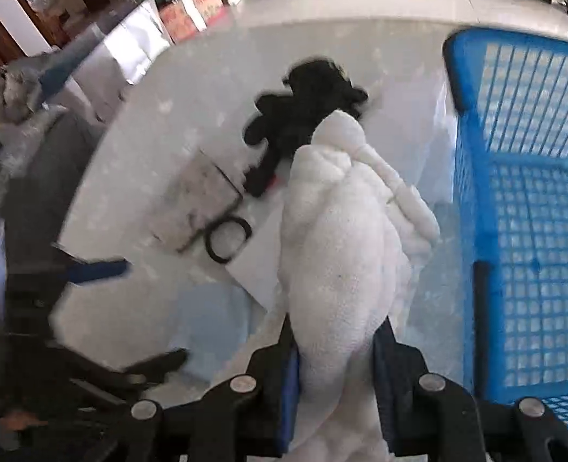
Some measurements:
which of the surface at 127,186 and the surface at 235,287 does the camera see from farther away
Reply in plain English.
I'd go with the surface at 127,186.
What's the depth of the surface at 83,255 in this frame? A rough figure will do. Reply in plain English.
I'd estimate 350 mm.
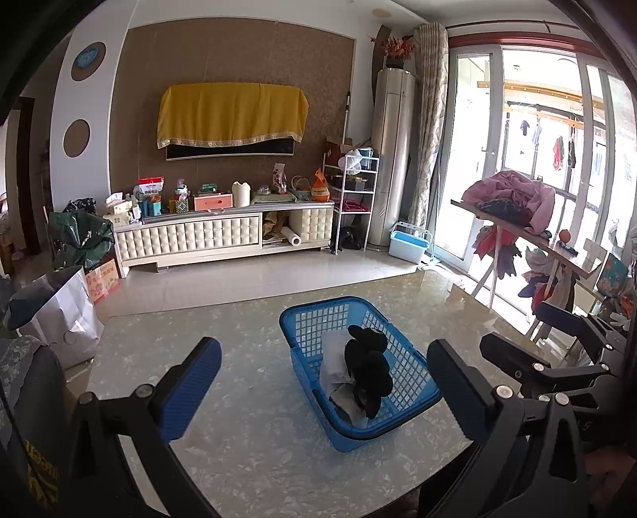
which of the surface at 304,278 and the surface at 394,254 does the camera see from farther away
Reply in plain English.
I'd go with the surface at 394,254.
What's the depth of the surface at 262,430 in this frame? A rough figure will do. Reply in plain English.
I'd estimate 323 mm.
